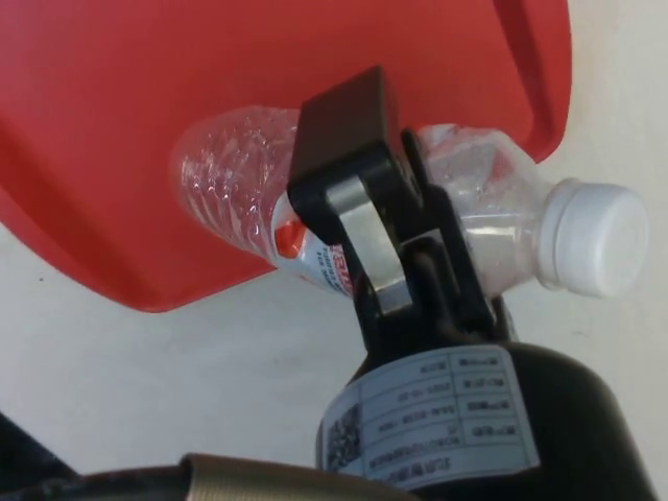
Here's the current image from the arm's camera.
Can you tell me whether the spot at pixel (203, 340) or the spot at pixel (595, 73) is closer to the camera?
spot at pixel (595, 73)

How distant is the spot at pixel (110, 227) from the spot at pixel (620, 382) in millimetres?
444

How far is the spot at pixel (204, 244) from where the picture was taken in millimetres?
486

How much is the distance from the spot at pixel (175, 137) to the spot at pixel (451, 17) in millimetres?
195

